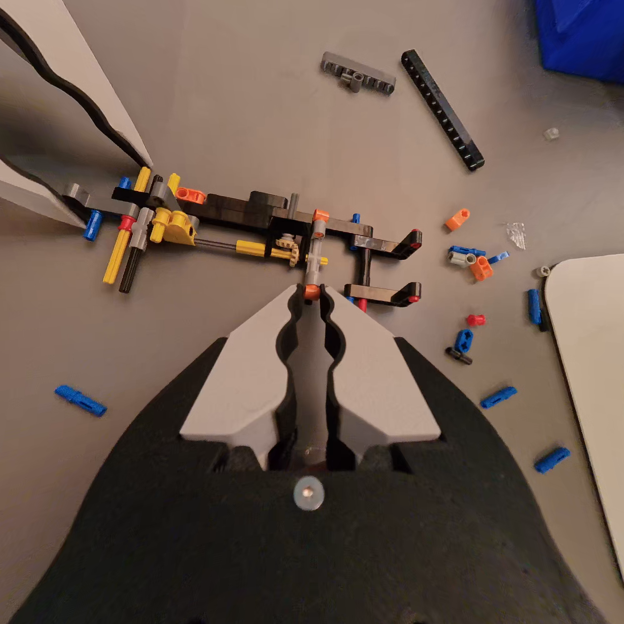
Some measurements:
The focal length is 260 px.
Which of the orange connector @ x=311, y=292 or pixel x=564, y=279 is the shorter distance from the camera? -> That would be the orange connector @ x=311, y=292.
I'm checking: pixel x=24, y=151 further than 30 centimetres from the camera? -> No
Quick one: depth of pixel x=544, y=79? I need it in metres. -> The depth is 0.220 metres.
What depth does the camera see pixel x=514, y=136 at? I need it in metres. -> 0.206 metres, roughly.
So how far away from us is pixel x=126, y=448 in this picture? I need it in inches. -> Somewhere near 2.4 inches.
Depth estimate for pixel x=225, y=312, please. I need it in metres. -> 0.152 metres or so.
